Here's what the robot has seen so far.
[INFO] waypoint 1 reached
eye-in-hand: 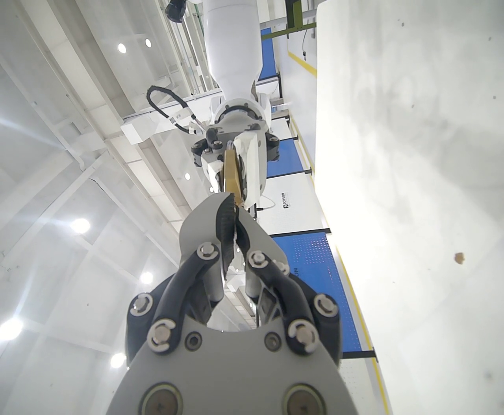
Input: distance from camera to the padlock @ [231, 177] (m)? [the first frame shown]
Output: 0.13 m.
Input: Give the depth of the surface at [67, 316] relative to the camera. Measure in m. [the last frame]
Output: 2.24 m.
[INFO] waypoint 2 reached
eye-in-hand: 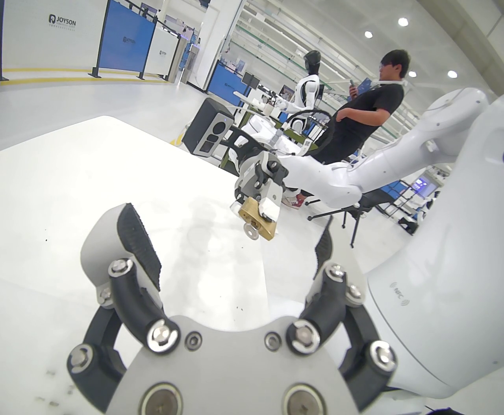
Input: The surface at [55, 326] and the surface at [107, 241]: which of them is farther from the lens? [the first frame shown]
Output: The surface at [107, 241].
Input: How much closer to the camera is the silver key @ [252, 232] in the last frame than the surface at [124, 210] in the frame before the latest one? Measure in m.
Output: 3.16 m.
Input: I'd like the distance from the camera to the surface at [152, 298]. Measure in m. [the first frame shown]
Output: 0.07 m.
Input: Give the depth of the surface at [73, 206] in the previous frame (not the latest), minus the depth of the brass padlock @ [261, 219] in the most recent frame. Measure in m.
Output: 2.33 m.
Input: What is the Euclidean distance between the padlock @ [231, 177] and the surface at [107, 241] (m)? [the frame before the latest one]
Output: 3.54 m.
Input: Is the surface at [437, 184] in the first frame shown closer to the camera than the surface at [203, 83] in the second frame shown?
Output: Yes.
